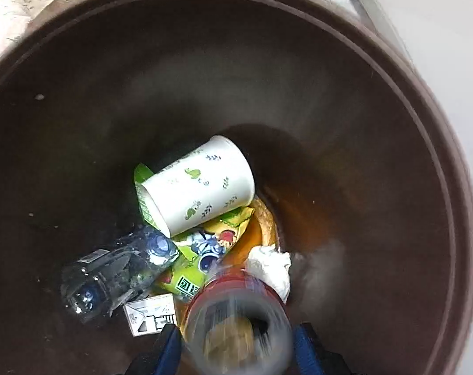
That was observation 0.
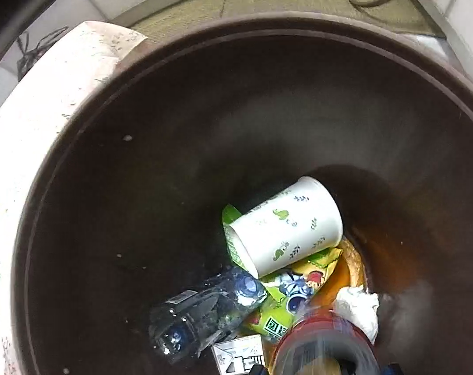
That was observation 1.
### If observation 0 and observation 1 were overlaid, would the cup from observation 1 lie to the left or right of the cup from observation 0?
right

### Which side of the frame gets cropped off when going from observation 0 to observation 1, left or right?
right

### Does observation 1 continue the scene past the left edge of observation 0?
yes

